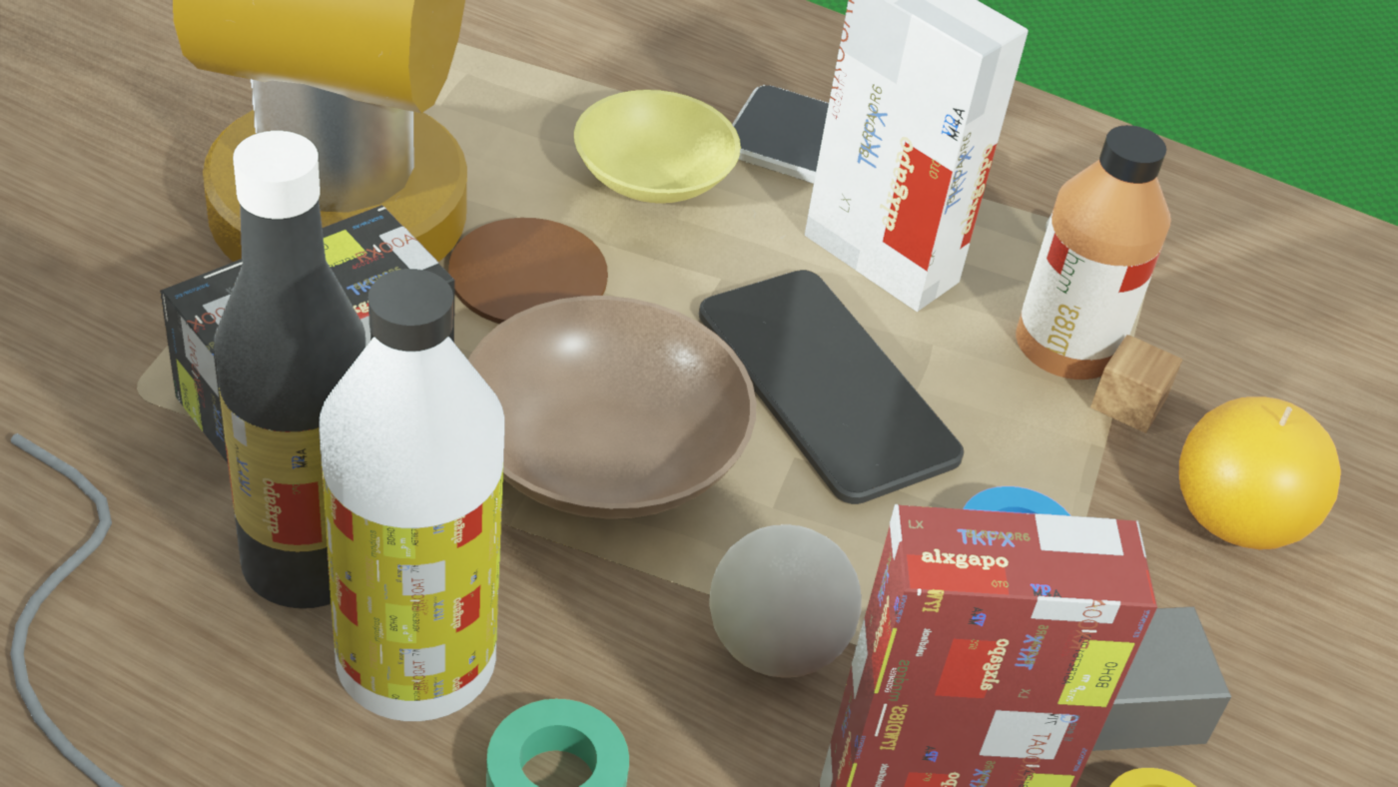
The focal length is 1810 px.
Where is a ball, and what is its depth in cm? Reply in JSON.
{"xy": [785, 600], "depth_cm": 76.1}
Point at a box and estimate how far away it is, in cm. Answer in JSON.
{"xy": [912, 139], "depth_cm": 92.7}
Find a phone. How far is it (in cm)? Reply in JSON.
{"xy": [832, 387], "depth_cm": 92.8}
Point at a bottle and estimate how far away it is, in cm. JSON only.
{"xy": [282, 370], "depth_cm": 70.5}
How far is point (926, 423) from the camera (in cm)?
91.6
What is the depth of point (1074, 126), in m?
1.12
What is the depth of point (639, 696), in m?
0.79
